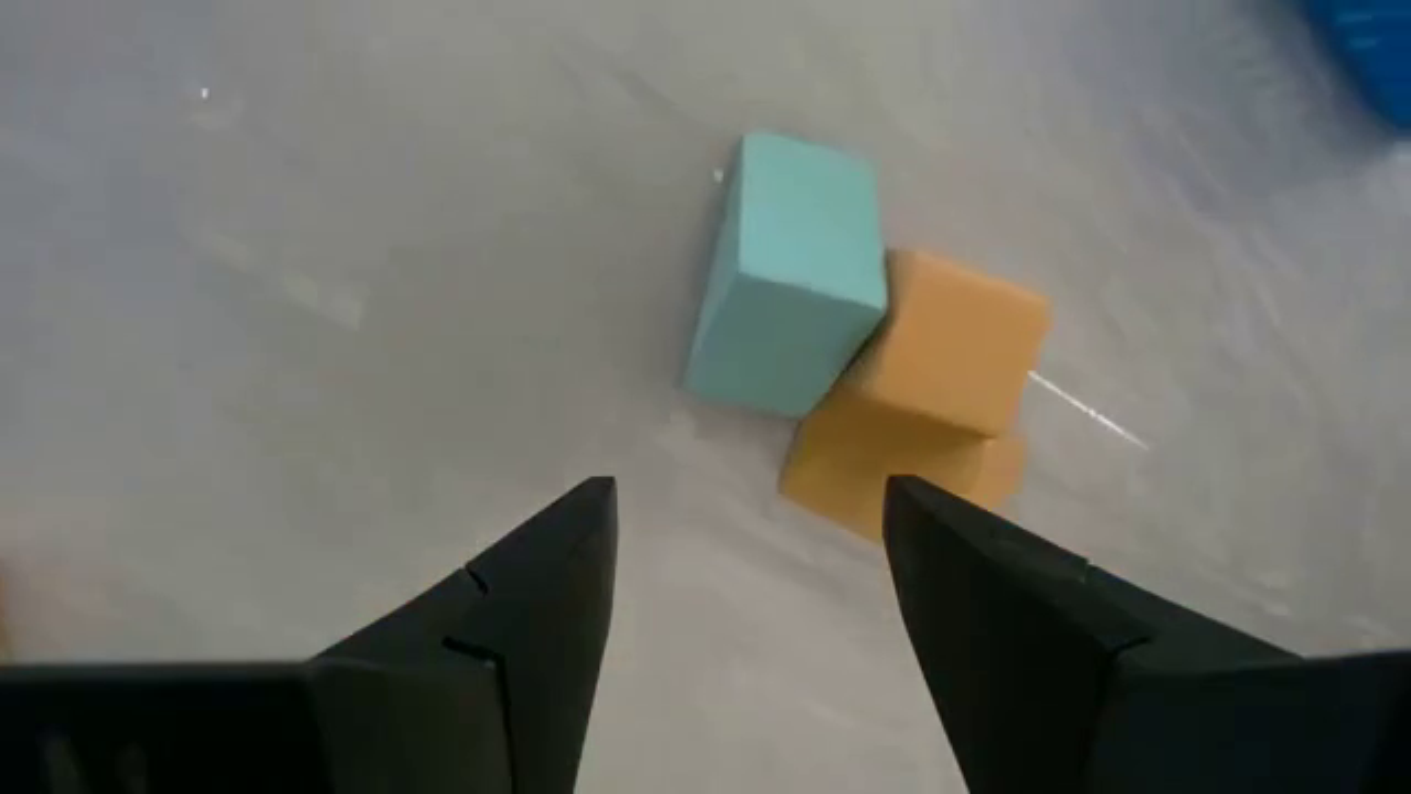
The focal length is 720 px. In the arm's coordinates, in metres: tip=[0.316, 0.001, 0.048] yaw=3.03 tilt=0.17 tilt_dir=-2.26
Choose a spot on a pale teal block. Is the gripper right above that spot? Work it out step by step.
Pale teal block: pixel (796, 290)
Spot straight below the gripper: (722, 415)
Error right in the picture ~ 0.010 m
Error up in the picture ~ 0.031 m
Picture right, in the arm's axes = (cos(yaw), sin(yaw)) = (cos(3.03), sin(3.03)) = (-0.994, 0.111)
Picture up, in the arm's axes = (-sin(yaw), cos(yaw)) = (-0.111, -0.994)
Move = error right * picture right + error up * picture up = 0.010 * (-0.994, 0.111) + 0.031 * (-0.111, -0.994) = (-0.013, -0.030) m
Goal = tip + move = (0.316, 0.001) + (-0.013, -0.030) = (0.303, -0.029) m
Length of the move = sqrt((-0.013)**2 + (-0.030)**2) = 0.033 m
Lined up (within 0.02 m)? 0.033 >= 0.02, so no
